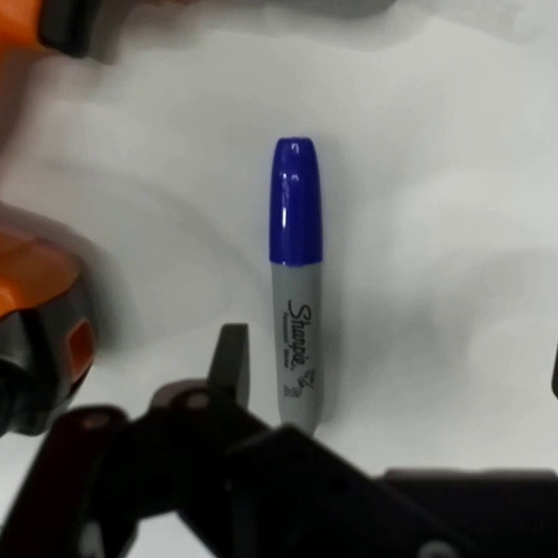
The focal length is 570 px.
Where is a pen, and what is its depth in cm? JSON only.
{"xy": [297, 272], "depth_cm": 22.3}
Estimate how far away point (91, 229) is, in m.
0.23
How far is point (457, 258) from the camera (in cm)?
24.3
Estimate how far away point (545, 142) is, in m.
0.23
